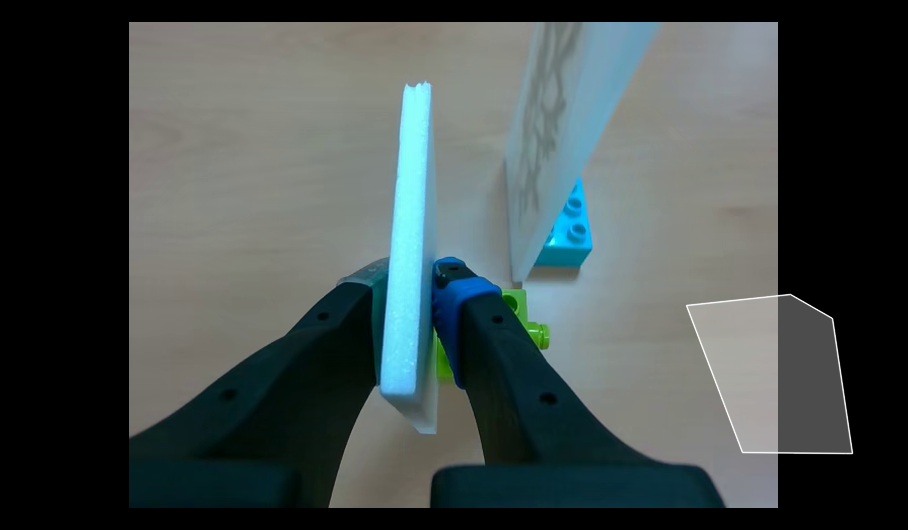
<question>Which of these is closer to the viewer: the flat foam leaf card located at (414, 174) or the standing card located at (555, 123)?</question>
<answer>the flat foam leaf card</answer>
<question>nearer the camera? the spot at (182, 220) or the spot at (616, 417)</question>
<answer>the spot at (616, 417)</answer>
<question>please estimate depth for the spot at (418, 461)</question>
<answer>approximately 7.0 inches</answer>
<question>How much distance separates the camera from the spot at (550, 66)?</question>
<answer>approximately 5.7 inches</answer>
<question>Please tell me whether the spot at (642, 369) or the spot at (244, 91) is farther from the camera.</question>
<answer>the spot at (244, 91)</answer>
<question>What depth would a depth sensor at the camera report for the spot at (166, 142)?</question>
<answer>approximately 9.9 inches</answer>
